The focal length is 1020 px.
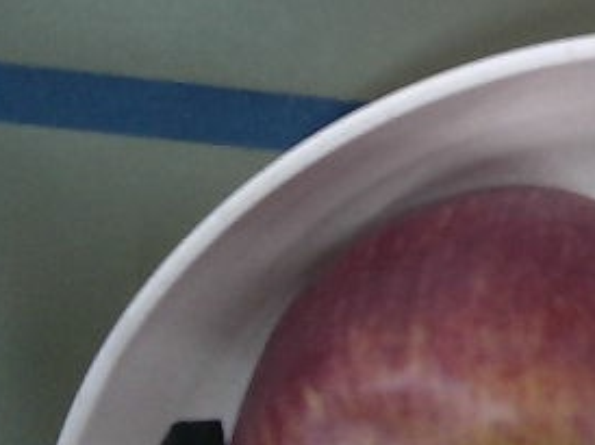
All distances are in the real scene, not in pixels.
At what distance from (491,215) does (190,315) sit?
52mm

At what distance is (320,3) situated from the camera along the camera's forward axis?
0.525 feet

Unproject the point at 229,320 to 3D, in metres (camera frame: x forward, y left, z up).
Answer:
(0.162, 0.010, -0.015)

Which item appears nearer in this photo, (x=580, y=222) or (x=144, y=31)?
(x=580, y=222)

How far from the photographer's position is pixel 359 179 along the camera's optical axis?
0.147 meters

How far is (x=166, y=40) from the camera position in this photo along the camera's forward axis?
0.165 meters

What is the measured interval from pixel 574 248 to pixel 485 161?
3.2 centimetres

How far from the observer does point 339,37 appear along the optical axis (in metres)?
0.161

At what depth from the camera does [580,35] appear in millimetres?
156

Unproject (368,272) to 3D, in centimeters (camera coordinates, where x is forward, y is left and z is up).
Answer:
(12.6, -0.9, -0.6)

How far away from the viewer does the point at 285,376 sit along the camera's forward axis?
12.1cm

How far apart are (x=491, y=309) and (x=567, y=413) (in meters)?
0.015

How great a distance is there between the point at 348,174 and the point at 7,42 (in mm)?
61

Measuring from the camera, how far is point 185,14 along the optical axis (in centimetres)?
16.3

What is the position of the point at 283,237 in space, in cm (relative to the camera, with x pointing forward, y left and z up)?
(15.3, 0.2, -0.2)

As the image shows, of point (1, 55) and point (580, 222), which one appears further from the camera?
point (1, 55)

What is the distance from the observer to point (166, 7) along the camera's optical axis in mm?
163

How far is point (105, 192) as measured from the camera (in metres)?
0.175

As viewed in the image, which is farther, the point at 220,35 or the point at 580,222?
the point at 220,35

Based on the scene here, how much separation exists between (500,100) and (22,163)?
0.081 m

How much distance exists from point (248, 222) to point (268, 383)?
30mm
